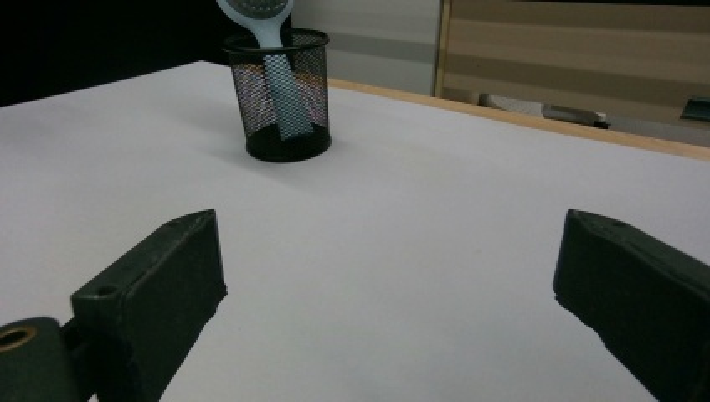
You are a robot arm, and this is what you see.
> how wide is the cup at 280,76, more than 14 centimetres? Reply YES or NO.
NO.
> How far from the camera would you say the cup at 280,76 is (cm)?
28.7 centimetres.
